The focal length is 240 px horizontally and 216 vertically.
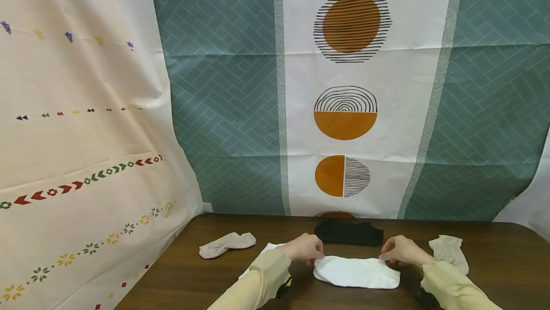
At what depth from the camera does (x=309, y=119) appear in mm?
613

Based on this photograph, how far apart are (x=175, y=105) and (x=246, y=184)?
0.291 metres

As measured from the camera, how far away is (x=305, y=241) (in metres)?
0.477

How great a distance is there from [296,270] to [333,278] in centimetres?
8.9

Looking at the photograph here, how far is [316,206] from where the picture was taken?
0.707m

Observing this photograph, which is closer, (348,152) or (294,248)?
(294,248)

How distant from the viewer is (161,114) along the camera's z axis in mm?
588

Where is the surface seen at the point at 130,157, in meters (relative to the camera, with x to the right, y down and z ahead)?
(-0.341, 0.009, 0.594)

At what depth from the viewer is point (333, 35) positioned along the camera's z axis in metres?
0.526

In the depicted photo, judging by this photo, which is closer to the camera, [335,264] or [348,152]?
[335,264]

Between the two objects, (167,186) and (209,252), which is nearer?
(209,252)

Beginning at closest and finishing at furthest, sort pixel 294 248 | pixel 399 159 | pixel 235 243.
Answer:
pixel 294 248 < pixel 399 159 < pixel 235 243

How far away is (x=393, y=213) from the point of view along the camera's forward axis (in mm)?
681

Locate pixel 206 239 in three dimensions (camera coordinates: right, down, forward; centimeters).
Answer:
(-19.3, 26.7, 68.3)

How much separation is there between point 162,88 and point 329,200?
53.4cm

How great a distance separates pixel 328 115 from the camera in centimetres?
58.7

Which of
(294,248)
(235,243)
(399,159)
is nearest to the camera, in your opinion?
(294,248)

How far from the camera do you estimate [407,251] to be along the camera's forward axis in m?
0.441

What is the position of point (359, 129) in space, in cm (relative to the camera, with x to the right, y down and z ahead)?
(21.0, -7.0, 57.5)

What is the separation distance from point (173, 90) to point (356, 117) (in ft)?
1.442

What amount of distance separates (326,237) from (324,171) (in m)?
0.199

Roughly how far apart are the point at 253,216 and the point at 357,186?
36.0 centimetres

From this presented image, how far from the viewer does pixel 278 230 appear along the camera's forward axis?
2.240 ft
